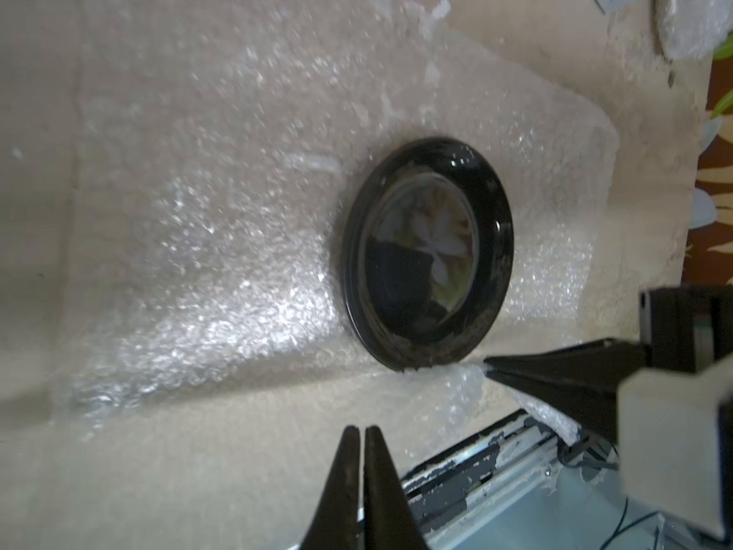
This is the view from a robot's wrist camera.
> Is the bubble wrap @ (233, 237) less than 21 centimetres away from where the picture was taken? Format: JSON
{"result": true}
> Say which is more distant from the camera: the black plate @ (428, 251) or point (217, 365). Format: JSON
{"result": "black plate @ (428, 251)"}
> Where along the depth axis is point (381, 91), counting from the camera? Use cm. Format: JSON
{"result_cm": 19.2}
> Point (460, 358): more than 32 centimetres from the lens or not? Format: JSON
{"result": false}
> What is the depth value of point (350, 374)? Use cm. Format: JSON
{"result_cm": 21.0}
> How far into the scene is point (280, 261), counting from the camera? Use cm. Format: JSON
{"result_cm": 17.6}
